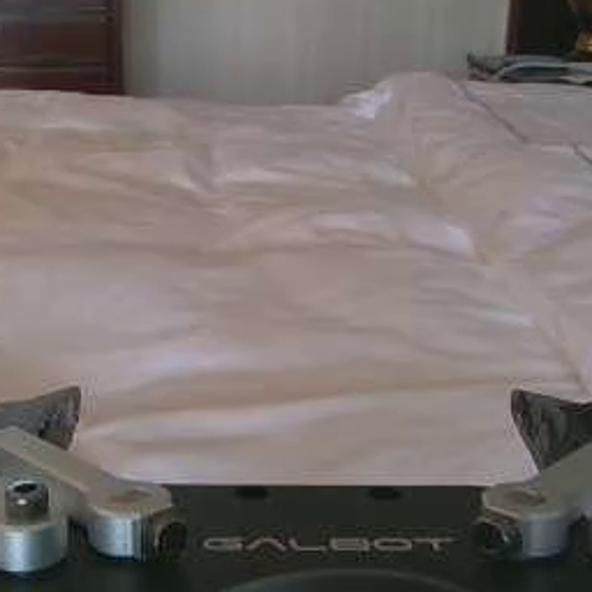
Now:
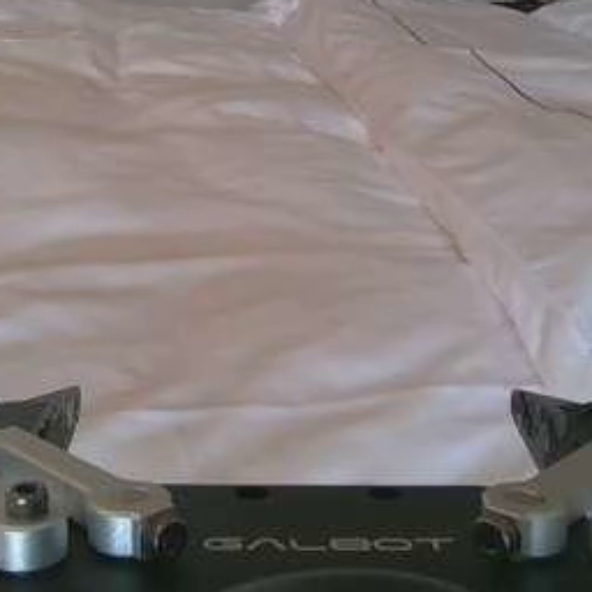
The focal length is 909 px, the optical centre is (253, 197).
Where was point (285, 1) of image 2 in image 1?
[376, 93]
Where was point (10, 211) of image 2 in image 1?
[113, 348]
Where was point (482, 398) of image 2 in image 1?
out of view
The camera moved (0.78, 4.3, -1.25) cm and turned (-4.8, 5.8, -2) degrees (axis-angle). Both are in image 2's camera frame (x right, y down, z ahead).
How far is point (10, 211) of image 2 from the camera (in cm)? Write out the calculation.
In image 1: (113, 348)
Lens distortion: small
Corrected for the turn = (113, 348) rotated by (4.8, -5.8, 2) degrees = (15, 266)
Parallax in y = 266 - 211 = 55 px
Pixels from centre = 266 - 197 = 69 px
Depth = (focal length · move down - pixels from centre · move ahead) / parallax = (909 · 4.3 - 69 · (-1.25)) / 55 = (3908.7 - (-86.25)) / 55 = 3994.95 / 55 = 72.6 cm
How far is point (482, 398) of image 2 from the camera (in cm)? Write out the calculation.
In image 1: out of view, so can't triangulate
Depth ≈ 50.2 cm
